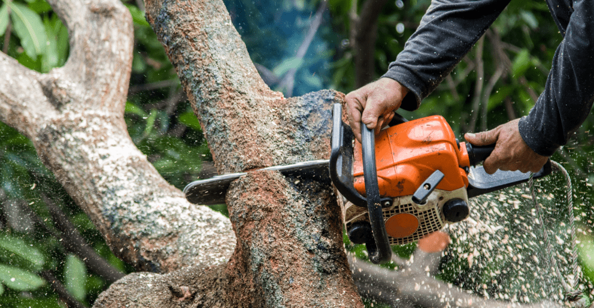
- Distance (the surface at (232,71), the chainsaw @ (393,178)): 40.8 cm
- 3D distance between the surface at (584,41) and the surface at (101,144): 109.5 cm
- the chainsaw depth from viewpoint: 87.4 cm
- the surface at (232,71) depth: 103.3 cm
- shallower of the surface at (101,144) and the surface at (584,41): the surface at (584,41)
- depth reading for the surface at (402,219): 91.1 cm
